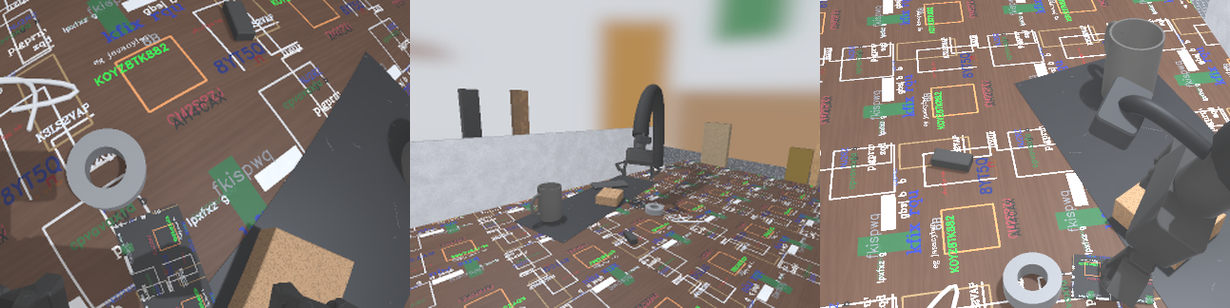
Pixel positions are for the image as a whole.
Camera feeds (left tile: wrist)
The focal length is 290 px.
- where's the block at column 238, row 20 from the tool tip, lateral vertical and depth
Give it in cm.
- 5.9 cm right, then 17.4 cm up, then 18.7 cm forward.
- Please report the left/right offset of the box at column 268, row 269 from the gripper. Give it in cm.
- 6.6 cm right.
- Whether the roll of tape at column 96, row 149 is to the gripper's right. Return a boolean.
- False
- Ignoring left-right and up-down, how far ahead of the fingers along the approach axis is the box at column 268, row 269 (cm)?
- 6.8 cm.
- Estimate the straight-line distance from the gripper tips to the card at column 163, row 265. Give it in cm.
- 9.6 cm.
